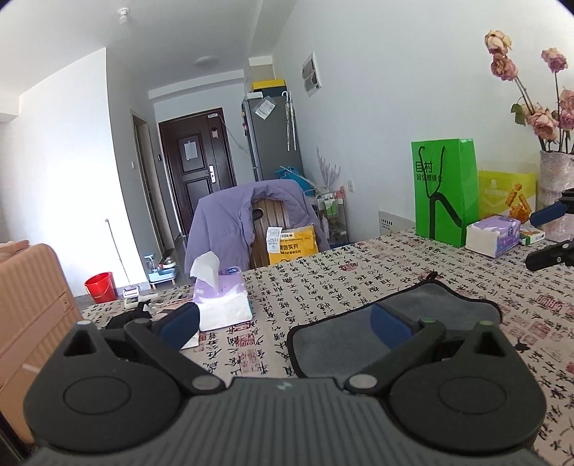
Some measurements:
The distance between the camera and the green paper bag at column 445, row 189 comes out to 59.7 cm.
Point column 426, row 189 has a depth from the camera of 65.7 cm.
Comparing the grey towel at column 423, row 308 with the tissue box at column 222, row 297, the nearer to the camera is the grey towel.
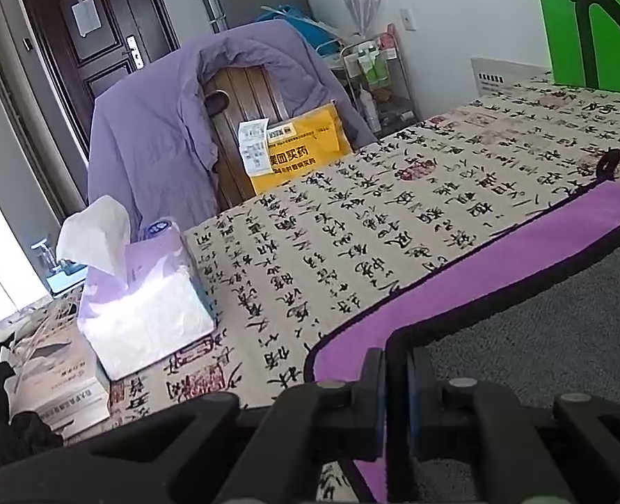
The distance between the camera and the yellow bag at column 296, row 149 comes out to 80.8 cm.
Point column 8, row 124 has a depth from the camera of 290.9 cm.
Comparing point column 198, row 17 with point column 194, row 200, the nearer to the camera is point column 194, row 200.
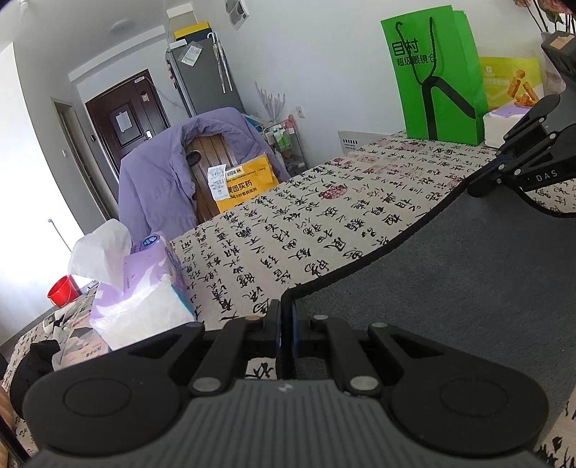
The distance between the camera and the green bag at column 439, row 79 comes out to 38.0 cm.
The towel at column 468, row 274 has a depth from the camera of 17.8 cm.
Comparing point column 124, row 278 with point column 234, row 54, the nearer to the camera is point column 124, row 278.
